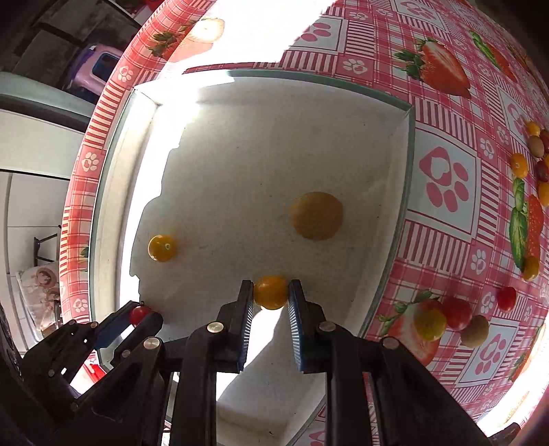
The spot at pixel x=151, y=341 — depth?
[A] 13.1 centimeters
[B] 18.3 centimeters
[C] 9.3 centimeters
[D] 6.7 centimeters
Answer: [D]
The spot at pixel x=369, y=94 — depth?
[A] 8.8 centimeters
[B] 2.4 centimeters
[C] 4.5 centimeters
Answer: [A]
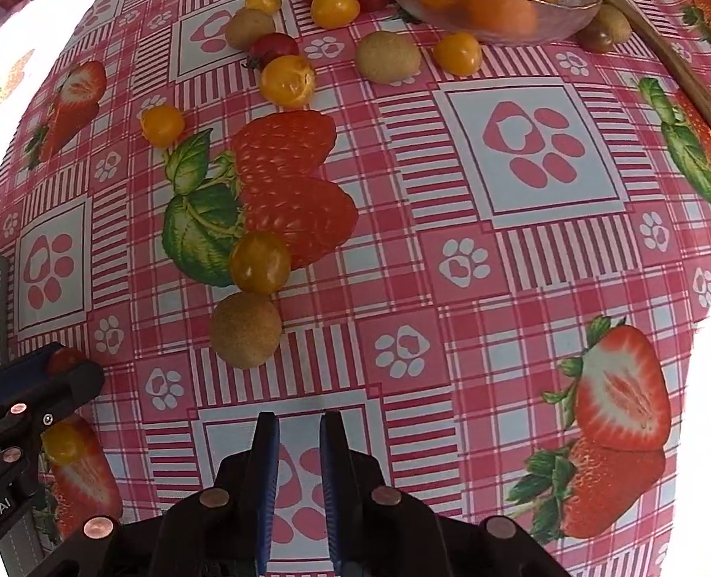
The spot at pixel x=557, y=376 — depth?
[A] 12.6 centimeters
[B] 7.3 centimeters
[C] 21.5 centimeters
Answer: [A]
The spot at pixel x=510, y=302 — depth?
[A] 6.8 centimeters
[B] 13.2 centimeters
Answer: [B]
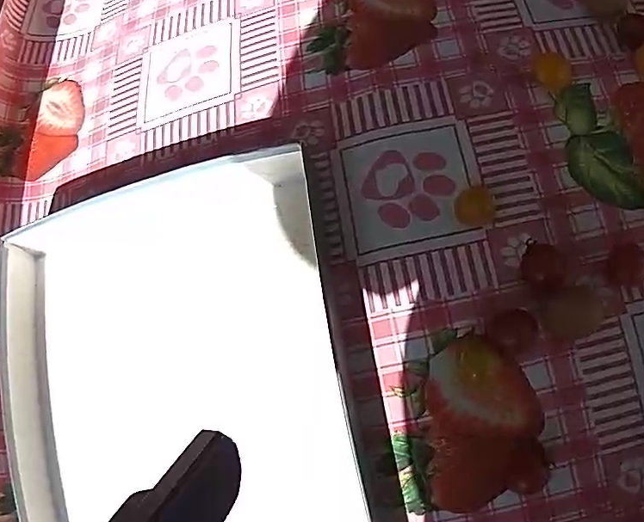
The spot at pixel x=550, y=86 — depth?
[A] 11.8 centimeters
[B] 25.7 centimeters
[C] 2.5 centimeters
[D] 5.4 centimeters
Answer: [B]
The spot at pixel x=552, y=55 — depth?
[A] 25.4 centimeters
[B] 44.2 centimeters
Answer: [A]
